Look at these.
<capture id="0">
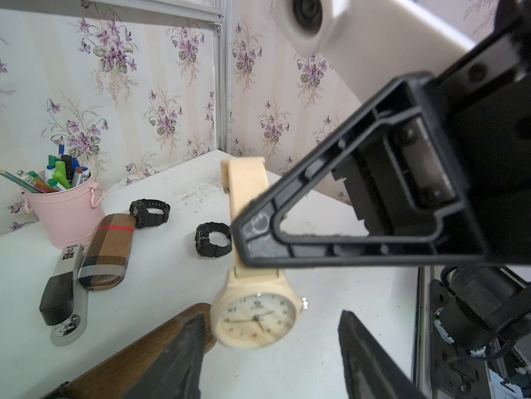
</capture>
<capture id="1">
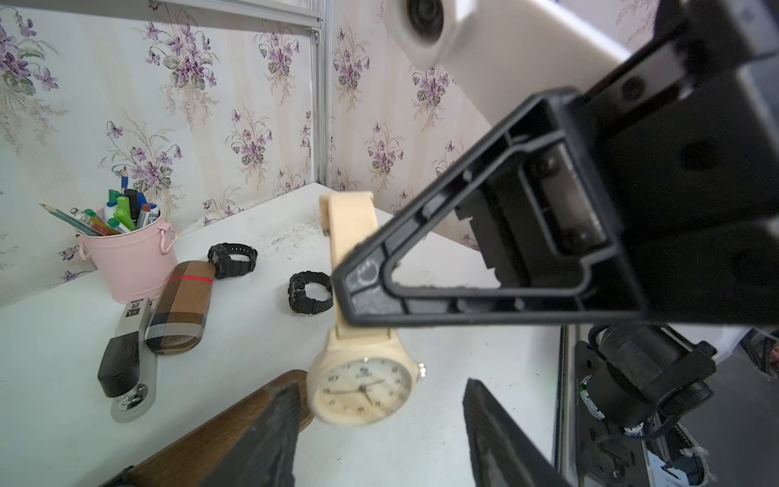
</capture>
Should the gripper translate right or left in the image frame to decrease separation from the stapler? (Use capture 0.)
Left

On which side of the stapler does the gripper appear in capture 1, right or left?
Right

